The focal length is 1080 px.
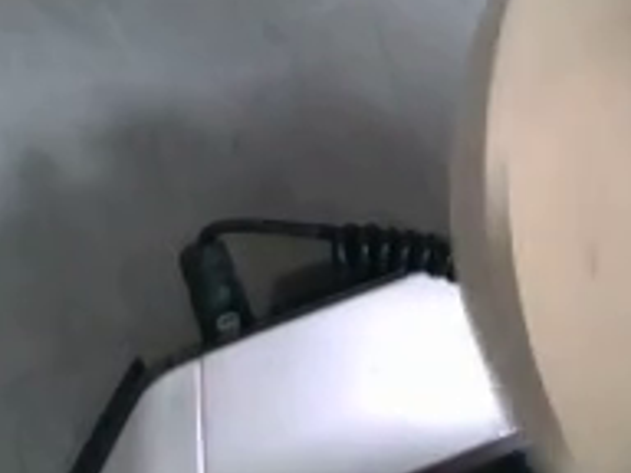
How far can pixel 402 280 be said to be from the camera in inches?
19.58

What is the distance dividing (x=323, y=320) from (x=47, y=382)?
0.938 feet

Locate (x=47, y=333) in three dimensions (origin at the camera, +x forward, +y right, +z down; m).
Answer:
(0.710, -0.177, 0.063)

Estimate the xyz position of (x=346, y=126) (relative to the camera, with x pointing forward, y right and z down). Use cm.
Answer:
(74.7, 2.2, -7.8)

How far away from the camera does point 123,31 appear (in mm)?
724

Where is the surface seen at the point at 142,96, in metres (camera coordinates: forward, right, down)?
(0.724, -0.117, -0.096)

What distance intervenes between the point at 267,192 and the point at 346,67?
0.104 metres

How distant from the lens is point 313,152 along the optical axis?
0.743 m

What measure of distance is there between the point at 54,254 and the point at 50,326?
4.8 cm

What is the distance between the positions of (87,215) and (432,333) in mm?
305

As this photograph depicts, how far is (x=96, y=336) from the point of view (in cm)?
71.5

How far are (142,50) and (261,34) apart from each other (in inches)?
3.24

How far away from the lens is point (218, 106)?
73.3 centimetres

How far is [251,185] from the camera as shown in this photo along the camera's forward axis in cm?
73.5

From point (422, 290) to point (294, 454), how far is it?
0.095 metres

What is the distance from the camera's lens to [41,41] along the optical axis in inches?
28.08

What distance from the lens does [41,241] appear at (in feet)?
2.329

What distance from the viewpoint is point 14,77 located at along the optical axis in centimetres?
70.9
